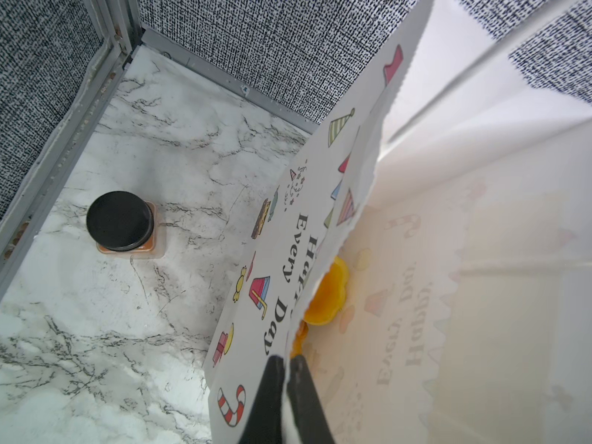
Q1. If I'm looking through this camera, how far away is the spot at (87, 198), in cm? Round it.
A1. Approx. 26 cm

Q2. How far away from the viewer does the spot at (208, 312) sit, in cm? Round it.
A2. Approx. 28 cm

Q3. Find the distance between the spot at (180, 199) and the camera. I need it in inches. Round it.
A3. Approx. 12 in

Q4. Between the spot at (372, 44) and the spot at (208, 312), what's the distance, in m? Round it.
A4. Approx. 0.36 m

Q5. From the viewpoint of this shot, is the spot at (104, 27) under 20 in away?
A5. Yes

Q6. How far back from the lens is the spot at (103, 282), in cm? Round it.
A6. Approx. 25 cm

